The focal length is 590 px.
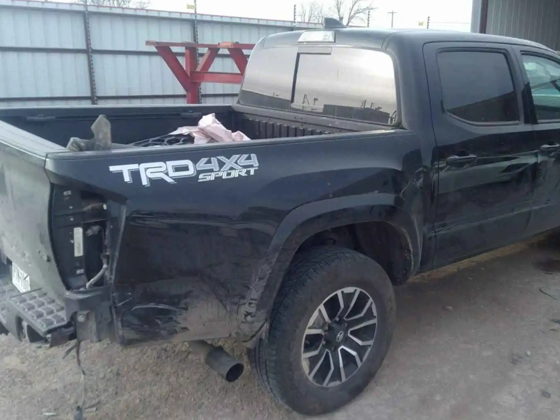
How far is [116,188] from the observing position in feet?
7.44

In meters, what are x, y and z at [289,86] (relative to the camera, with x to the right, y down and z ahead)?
(0.07, -0.86, 4.10)

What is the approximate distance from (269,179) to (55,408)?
5.63 feet

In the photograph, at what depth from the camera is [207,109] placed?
457 cm

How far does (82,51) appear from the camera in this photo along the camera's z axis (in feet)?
48.9

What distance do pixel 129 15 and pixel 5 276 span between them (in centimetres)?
1349

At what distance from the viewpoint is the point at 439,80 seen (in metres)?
3.38

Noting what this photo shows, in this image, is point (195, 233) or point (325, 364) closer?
point (195, 233)

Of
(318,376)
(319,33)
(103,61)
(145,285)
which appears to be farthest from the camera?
(103,61)

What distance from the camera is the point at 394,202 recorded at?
3093 mm

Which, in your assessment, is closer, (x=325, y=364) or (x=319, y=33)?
(x=325, y=364)

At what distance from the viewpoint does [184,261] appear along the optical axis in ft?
8.11

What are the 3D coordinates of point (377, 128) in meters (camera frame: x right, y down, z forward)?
(0.56, -0.47, 3.37)

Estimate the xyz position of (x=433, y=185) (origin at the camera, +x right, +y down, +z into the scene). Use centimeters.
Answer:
(87, -14, 331)

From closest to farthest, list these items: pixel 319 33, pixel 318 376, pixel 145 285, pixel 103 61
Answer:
pixel 145 285 < pixel 318 376 < pixel 319 33 < pixel 103 61

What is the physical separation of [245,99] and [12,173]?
2.30 meters

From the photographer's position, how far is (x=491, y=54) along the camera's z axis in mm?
3746

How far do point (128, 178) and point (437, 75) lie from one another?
1.95 m

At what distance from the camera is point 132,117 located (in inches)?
167

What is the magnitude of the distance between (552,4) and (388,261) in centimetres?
1533

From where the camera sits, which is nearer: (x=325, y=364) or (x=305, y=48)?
(x=325, y=364)

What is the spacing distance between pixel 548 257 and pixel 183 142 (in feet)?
11.7

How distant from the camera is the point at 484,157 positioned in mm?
3554
